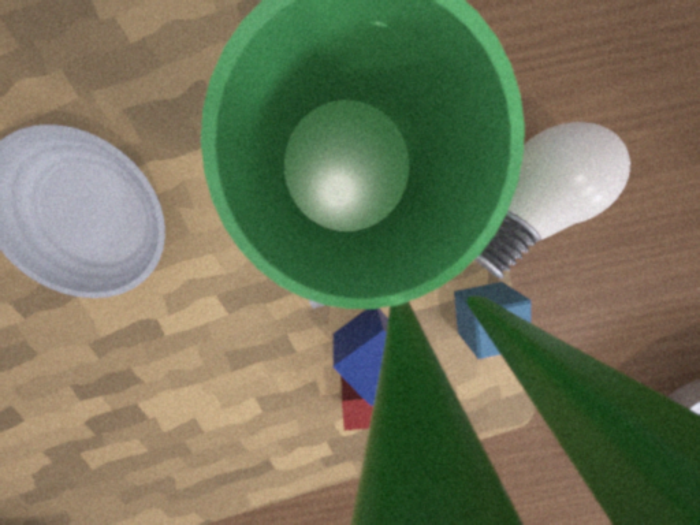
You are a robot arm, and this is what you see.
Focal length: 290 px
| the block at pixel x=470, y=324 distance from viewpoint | 16.2 cm |
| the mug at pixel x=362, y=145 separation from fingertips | 9.1 cm |
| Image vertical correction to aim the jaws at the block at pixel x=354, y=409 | down |
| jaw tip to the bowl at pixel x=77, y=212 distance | 18.3 cm |
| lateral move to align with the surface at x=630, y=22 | 11.1 cm to the right |
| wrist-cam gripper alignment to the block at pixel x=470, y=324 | 3.8 cm to the right, then 4.1 cm down |
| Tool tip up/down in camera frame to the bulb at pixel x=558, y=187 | up |
